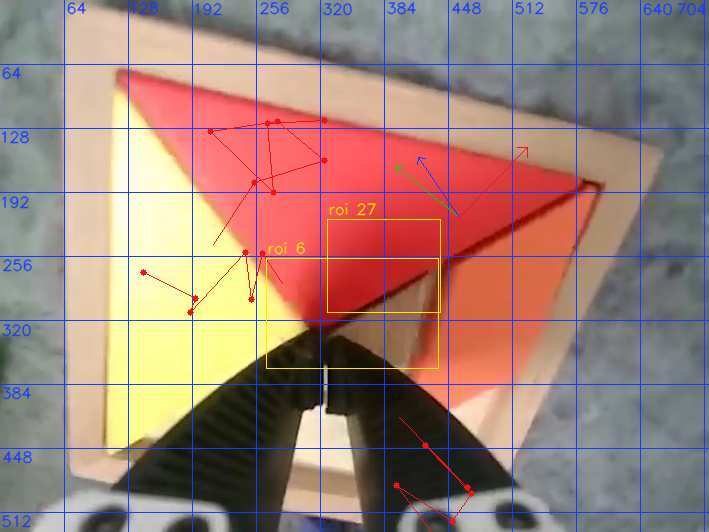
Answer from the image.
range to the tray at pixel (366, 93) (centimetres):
11
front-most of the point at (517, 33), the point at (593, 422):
point at (517, 33)
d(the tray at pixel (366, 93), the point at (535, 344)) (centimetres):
8
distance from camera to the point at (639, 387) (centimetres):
15
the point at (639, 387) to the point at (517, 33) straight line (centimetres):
11
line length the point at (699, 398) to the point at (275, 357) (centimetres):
13
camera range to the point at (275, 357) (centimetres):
11
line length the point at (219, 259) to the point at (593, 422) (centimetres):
12
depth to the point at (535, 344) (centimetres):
13
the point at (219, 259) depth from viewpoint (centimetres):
13
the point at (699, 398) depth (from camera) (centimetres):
15
